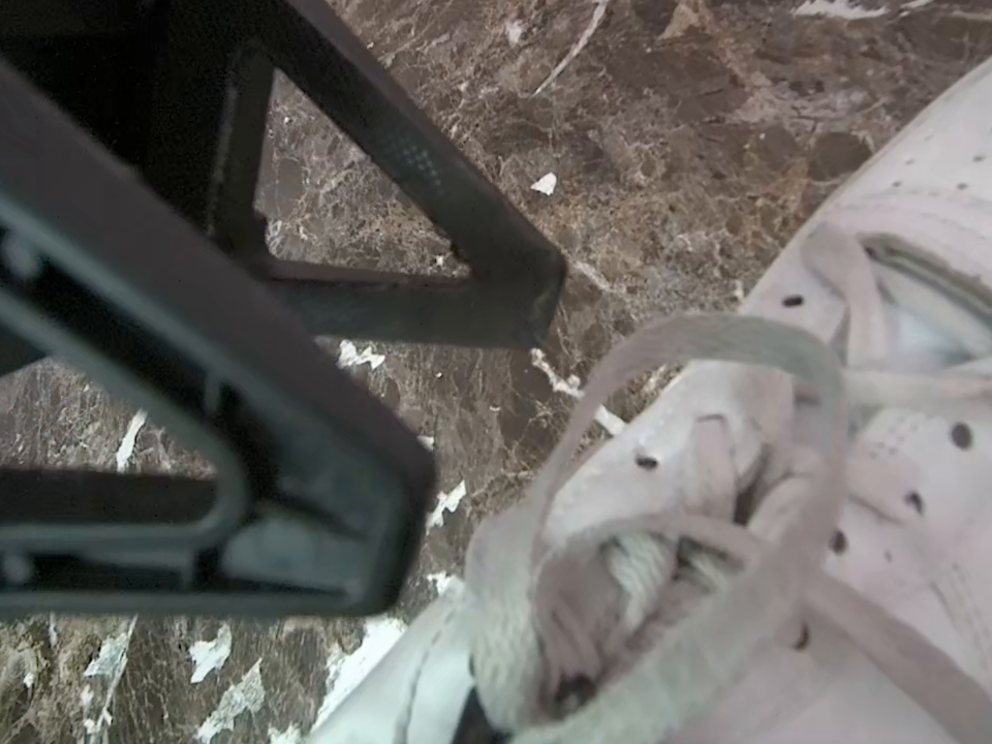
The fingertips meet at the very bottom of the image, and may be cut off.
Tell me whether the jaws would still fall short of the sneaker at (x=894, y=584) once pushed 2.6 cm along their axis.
no
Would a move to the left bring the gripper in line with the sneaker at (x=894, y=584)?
no
